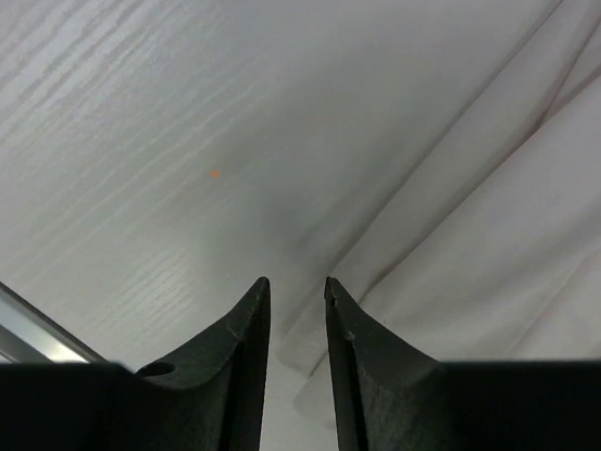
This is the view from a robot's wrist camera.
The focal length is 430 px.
In this picture, how far from the camera is pixel (593, 336)?
[A] 0.13 metres
[B] 0.20 metres
B
How far away from the viewer does pixel (574, 343) sit?
[A] 0.11 metres
[B] 0.20 metres
B
What's the z-distance of pixel (599, 271) from the camera?
[A] 0.19 metres
[B] 0.75 metres
[C] 0.09 metres
[D] 0.37 metres
A
